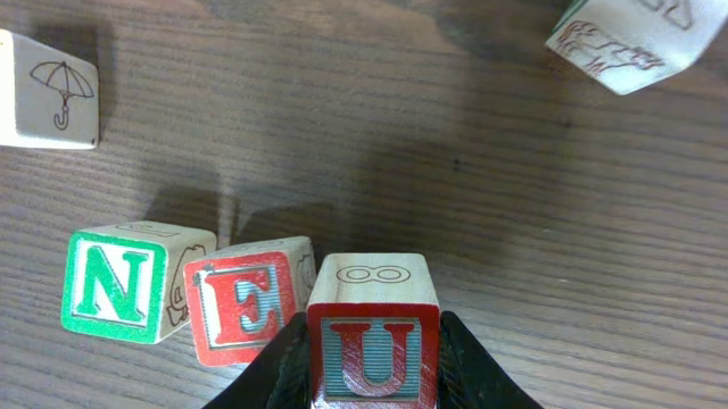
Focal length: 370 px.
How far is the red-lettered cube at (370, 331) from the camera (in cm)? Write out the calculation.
Real size ≈ 2.9 cm
Edges: (309, 331), (438, 331)
Size in the image = 438 − 309 = 129 px
Depth = focal length × real size / size in the image = 370 × 2.9 / 129 = 8.3 cm
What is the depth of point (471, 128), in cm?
12.3
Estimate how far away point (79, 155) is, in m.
0.133
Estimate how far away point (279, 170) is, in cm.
12.8
